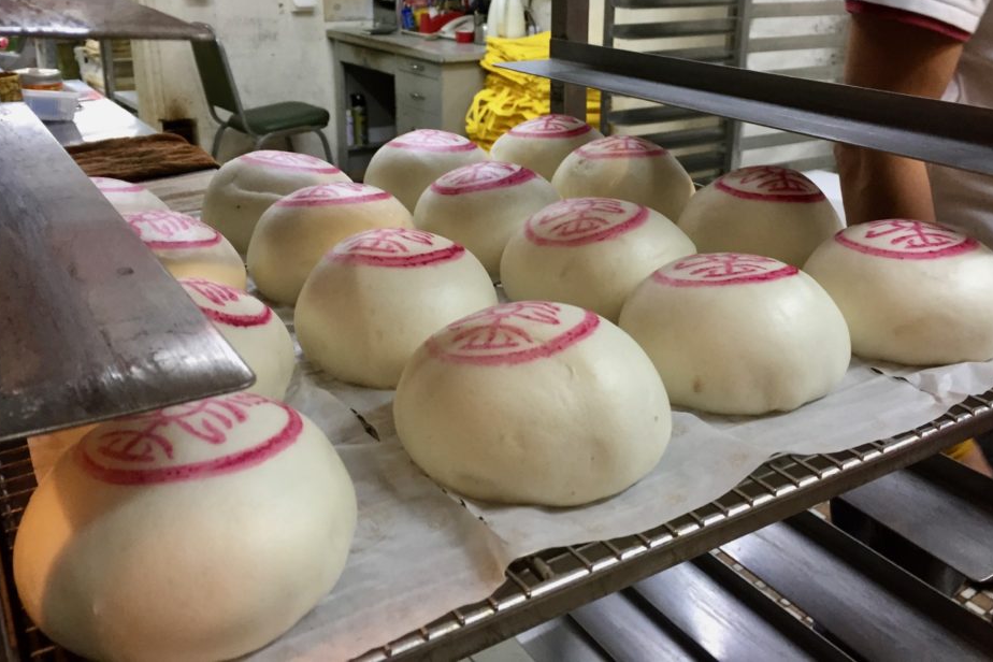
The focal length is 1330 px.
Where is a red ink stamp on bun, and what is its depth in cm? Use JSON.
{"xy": [190, 441], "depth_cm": 35.3}
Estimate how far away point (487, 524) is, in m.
0.377
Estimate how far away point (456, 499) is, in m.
0.389
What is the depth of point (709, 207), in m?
0.513
